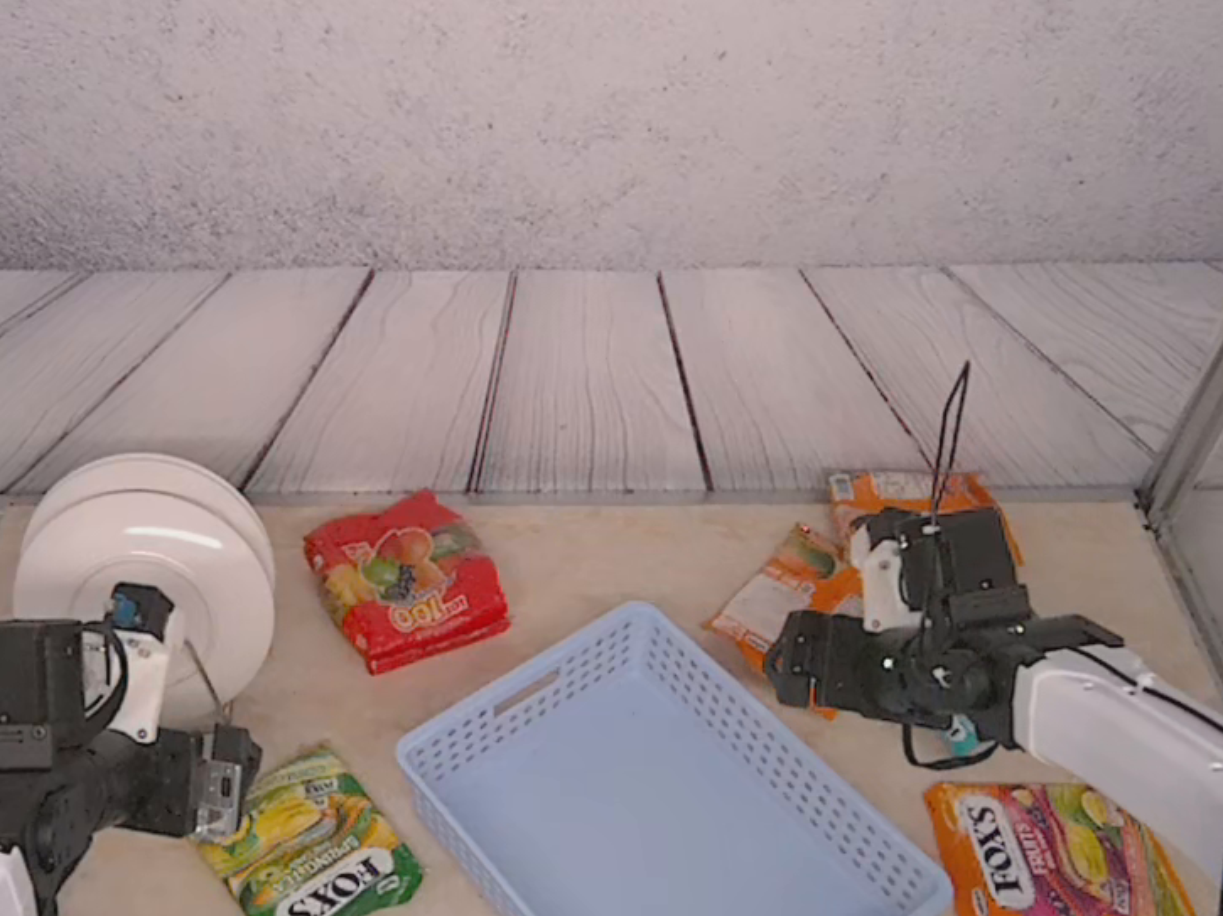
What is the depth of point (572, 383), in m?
1.161
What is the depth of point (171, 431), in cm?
121.1
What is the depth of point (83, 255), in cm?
106.5
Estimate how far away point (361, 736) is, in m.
1.067
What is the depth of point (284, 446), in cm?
122.2
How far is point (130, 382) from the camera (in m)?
1.167
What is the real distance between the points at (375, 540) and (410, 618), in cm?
9.0
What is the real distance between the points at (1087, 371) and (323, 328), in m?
0.694
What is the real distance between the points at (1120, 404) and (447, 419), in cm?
63.0
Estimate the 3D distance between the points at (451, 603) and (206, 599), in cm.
22.1
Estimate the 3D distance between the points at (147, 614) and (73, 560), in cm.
23.7
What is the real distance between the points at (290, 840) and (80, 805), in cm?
34.1
